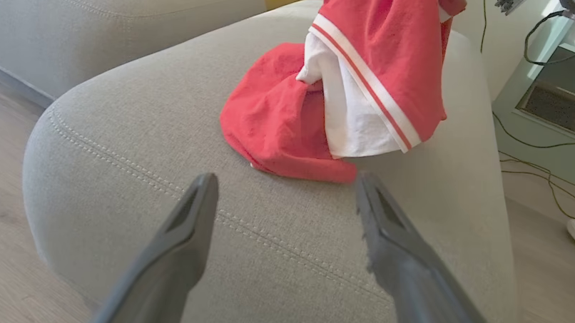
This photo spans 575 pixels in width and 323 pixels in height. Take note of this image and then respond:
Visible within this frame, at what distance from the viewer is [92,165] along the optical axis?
0.34 m

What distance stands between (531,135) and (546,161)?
0.378ft

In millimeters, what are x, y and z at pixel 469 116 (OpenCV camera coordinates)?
(285, -70, 538)

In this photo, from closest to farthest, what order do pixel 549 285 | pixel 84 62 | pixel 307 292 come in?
pixel 307 292
pixel 84 62
pixel 549 285

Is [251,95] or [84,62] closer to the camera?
[251,95]

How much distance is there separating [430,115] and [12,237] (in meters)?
0.68

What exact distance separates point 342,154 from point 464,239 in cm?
14.5

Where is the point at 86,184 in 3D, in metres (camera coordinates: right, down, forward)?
(-0.197, 0.022, 0.347)

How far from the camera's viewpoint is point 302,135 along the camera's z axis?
318 millimetres

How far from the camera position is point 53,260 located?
0.43m

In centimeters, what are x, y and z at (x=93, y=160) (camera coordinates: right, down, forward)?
(-19.0, -0.2, 34.5)

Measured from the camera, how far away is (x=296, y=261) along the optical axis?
0.987 ft

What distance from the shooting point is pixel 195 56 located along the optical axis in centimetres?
47.9

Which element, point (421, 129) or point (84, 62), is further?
point (84, 62)

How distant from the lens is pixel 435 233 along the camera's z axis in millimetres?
322

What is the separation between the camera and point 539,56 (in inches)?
45.83

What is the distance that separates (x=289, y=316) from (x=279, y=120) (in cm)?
16.9

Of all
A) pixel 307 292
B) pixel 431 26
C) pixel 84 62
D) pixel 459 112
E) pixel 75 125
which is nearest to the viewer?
pixel 431 26

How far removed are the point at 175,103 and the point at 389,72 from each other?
237 mm

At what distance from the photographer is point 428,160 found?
0.40 m

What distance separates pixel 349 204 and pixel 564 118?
129.8 cm

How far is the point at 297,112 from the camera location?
0.31 metres

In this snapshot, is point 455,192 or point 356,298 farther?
point 455,192
